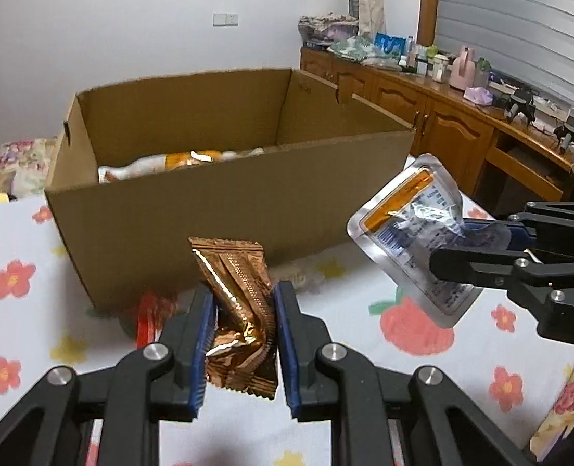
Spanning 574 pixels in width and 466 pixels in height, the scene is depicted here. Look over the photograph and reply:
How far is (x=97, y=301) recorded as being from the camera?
21.6 cm

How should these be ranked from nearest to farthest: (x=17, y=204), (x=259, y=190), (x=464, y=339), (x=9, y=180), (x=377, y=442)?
(x=377, y=442), (x=259, y=190), (x=464, y=339), (x=17, y=204), (x=9, y=180)

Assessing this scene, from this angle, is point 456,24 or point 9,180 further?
point 456,24

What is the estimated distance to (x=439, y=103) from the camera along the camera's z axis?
1.276m

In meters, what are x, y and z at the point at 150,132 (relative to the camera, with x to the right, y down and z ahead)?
(-0.176, -0.130, 0.373)

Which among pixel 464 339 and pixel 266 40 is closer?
pixel 464 339

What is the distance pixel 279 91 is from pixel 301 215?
25.2 cm

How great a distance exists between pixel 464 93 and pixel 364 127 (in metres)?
1.428

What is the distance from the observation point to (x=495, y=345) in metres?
0.241

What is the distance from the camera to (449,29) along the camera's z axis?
145.6cm

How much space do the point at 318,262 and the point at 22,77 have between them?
207.5 cm

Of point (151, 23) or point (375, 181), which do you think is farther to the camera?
point (151, 23)

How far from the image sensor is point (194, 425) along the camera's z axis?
17.5 cm

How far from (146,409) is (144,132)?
384 millimetres

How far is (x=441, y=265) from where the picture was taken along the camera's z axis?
147mm

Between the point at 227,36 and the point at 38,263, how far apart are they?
2028mm

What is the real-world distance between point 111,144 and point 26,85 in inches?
70.78

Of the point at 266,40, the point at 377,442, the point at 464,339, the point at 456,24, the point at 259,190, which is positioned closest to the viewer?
the point at 377,442

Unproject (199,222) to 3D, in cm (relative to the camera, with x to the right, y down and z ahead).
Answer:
(-6.0, -0.7, 21.5)

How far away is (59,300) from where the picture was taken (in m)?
0.224

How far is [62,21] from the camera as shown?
1.190 m

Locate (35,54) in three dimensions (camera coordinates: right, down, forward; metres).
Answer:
(-1.452, -1.035, 1.212)

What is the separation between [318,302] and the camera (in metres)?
0.269
